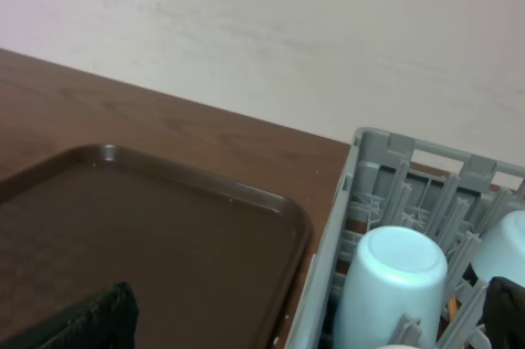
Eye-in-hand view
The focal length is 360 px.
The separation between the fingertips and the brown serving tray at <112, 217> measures 12.5 inches.
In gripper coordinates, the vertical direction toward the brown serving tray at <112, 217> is down.
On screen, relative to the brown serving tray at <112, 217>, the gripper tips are lower.
